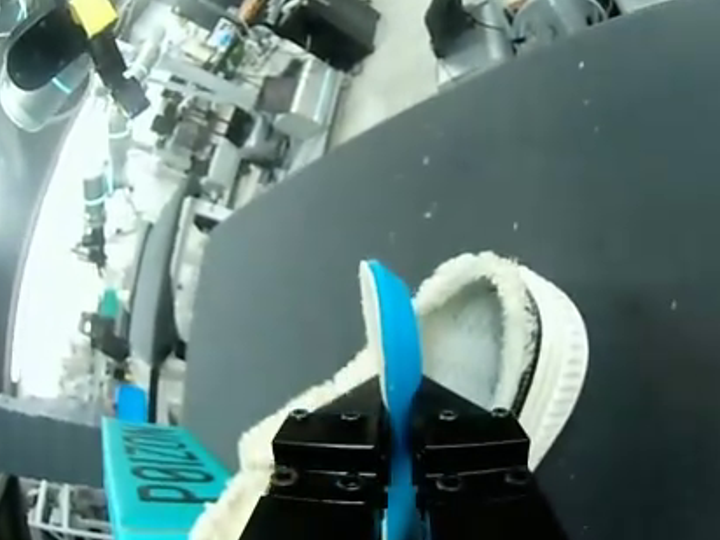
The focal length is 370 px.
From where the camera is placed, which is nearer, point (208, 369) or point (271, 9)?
point (208, 369)

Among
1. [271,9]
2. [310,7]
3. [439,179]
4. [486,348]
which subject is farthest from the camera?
[271,9]

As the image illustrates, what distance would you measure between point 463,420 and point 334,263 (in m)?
0.233

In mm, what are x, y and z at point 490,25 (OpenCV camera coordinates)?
(341, -670, 804)

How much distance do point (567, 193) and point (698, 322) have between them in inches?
3.64

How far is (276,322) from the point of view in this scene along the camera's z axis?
364 millimetres

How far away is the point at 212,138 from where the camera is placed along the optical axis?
3614mm

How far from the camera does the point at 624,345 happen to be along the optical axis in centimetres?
12.5

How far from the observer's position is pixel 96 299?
13.046 feet

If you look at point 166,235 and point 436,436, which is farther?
point 166,235

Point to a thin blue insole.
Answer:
(385, 332)

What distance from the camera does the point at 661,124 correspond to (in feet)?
0.405

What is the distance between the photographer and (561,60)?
175 millimetres

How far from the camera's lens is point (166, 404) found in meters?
1.147

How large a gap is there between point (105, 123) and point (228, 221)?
1.024 meters

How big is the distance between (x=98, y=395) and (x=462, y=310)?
523.0 centimetres

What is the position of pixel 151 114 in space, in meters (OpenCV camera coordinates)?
(-2.203, -1.542, 3.128)

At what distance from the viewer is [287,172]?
2.128 m
